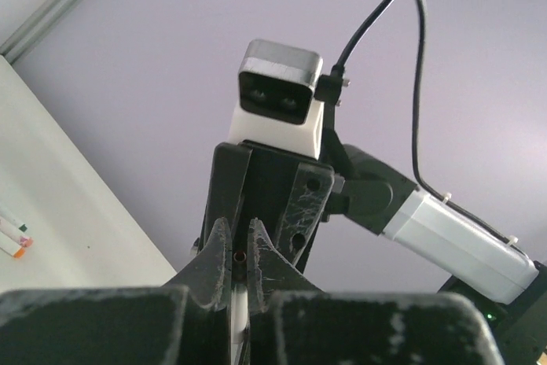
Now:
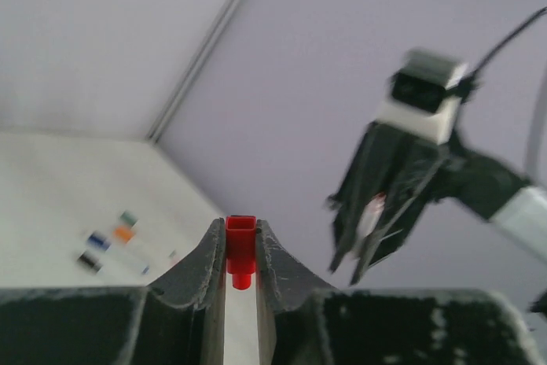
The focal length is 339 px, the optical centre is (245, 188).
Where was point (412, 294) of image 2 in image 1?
on the gripper
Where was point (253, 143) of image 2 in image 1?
[155, 94]
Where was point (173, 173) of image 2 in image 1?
[36, 109]
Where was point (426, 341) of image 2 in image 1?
on the gripper
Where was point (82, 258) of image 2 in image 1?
out of view
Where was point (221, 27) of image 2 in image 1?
out of view
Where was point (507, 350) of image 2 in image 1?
on the gripper
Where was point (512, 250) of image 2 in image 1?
[397, 254]
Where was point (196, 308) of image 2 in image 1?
on the gripper
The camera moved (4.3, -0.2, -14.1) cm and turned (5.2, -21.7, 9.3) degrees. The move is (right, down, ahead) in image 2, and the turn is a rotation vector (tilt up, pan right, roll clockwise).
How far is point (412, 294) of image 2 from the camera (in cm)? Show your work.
Match in image 1: it moves with the camera, so can't triangulate
Depth by eye ≈ 3.4 cm
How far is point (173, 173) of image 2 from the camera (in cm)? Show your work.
Match in image 1: (36, 109)
Lens distortion: small
With the camera's turn undone = (36, 109) rotated by (-5.2, 21.7, -9.3) degrees = (181, 170)
Shift in x = 181 − 173 = 8 px, too small to triangulate
Depth by eye ≈ 88.7 cm
